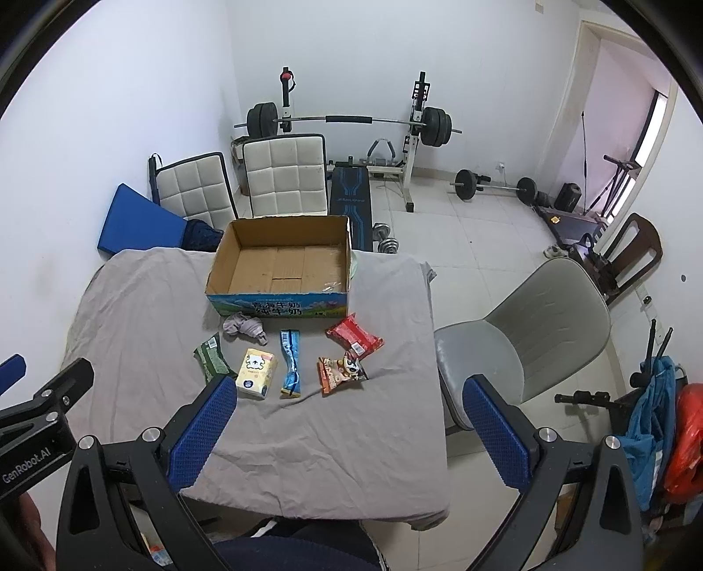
Is the spot at <463, 207> at less than 0.9 meters from the camera?

No

Is the spot at <563, 242> at less than 3 meters from the camera?

Yes

Is the spot at <337, 110> at less than 3.6 meters from the camera?

Yes

Is the spot at <433, 288> at less than 0.9 meters from the camera?

No

Is the spot at <386, 66> at less than 0.8 meters from the camera?

No

Is the spot at <342, 156> at less than 4.4 meters from the camera?

Yes

How far is the spot at <175, 256> from where the picture was taken? Reply in plain English.

Close to 0.75 meters.

Distance from the spot at <563, 242> to the spot at <175, 256>? Reply in plain English.

I'd say 2.83 meters.

